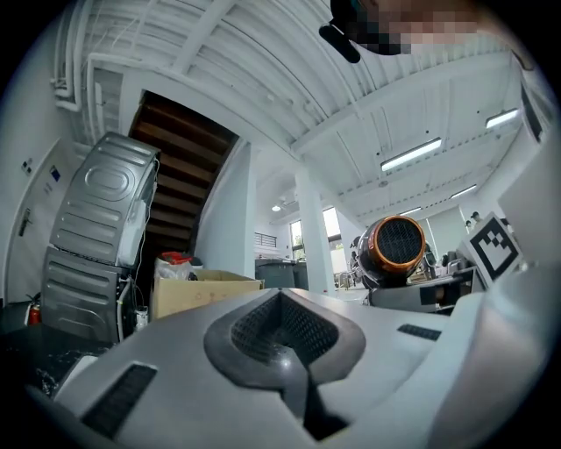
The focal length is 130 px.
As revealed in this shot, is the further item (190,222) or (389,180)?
(389,180)

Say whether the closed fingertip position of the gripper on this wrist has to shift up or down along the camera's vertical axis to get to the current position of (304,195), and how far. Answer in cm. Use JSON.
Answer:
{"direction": "up", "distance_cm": 47.9}

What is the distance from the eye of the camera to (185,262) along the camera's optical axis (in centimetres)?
69.9

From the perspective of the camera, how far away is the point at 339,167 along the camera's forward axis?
7.618 feet

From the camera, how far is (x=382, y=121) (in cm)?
134.8

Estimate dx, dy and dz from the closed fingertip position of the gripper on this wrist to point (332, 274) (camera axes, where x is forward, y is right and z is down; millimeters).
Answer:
(1373, 622, 542)

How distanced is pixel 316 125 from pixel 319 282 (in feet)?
6.653

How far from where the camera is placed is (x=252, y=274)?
39.11 inches

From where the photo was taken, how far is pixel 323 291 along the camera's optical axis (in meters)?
1.338

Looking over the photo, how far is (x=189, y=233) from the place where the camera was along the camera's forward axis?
2108mm

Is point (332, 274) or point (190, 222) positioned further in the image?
point (190, 222)

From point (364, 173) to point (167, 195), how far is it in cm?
360.5

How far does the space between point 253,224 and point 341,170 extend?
218.7 cm

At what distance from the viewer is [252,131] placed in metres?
1.359

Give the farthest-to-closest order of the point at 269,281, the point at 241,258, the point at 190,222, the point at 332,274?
the point at 190,222 > the point at 332,274 > the point at 269,281 > the point at 241,258

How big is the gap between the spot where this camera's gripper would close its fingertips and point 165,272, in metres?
0.816

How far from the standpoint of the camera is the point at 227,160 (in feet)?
6.340

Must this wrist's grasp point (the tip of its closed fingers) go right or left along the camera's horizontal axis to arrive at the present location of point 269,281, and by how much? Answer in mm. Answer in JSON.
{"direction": "left", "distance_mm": 112}

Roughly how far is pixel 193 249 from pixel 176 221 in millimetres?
680

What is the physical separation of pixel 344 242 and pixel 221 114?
6094 millimetres

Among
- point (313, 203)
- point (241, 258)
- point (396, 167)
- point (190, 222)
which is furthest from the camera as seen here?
point (396, 167)

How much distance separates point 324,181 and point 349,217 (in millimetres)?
2026

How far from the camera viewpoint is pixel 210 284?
1.764 feet

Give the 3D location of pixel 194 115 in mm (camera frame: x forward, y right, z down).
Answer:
(1171, -1048, -1335)

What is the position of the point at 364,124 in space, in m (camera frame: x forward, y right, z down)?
(1.257, 1.047, -1.259)

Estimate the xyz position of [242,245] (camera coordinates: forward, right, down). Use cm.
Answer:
(105.2, -30.9, 17.4)

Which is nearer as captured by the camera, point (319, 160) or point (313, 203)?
point (313, 203)
